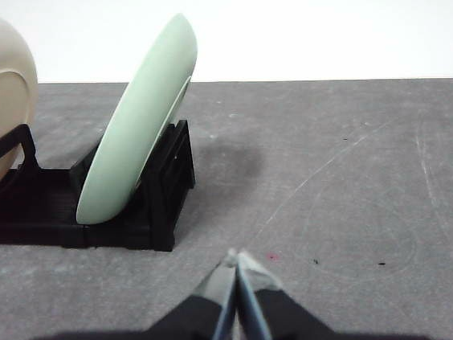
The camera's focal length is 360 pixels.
[request] What is the length of the plate located at (152, 98) at its widest or tallest, whichever is longer? A rough figure will do.
[reply] I'd say 0.17 m.
[request] From where this photo was taken, how far away is the plate located at (152, 98)? A rough figure will do.
[reply] 0.24 m, roughly.
